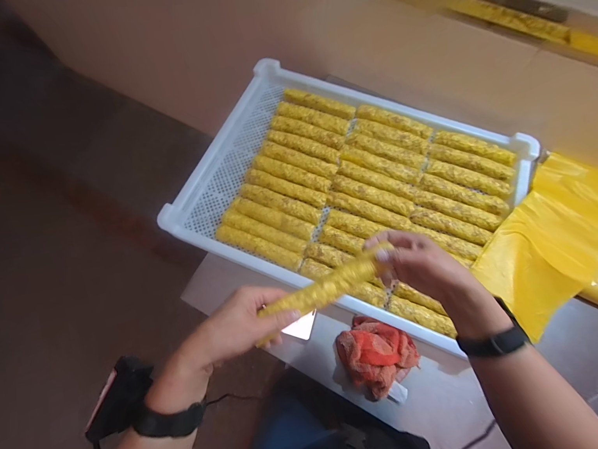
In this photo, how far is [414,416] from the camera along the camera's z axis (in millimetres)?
537

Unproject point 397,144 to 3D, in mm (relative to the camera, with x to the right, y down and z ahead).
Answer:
(272, -223, 729)

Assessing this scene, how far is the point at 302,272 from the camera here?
0.599 metres

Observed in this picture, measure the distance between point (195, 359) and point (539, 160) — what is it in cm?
94.9

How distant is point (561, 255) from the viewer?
23.77 inches

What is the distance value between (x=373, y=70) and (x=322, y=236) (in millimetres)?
543

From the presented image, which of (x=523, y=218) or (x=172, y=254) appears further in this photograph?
(x=172, y=254)

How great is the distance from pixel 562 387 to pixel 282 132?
0.692 metres

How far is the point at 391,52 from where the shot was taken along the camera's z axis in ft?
2.379

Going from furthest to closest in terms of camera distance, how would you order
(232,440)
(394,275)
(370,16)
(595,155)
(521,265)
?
(595,155)
(370,16)
(521,265)
(232,440)
(394,275)

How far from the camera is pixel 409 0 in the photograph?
0.627 meters

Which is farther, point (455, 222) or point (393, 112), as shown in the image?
point (393, 112)

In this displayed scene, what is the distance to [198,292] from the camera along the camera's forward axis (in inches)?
24.54

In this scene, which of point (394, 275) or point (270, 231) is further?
point (270, 231)

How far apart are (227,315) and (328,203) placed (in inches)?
17.37

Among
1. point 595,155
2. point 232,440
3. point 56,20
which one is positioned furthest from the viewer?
point 56,20

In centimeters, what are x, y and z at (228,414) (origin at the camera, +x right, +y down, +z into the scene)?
(-16.6, 44.7, 61.6)

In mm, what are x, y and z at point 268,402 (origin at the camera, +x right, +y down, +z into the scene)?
(-75, 434, 641)

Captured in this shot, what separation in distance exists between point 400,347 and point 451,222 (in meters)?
0.315

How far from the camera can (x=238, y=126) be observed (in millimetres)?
762

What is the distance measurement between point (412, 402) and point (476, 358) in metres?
0.309

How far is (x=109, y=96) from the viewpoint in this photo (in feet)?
6.048

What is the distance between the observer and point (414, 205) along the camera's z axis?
2.115 ft
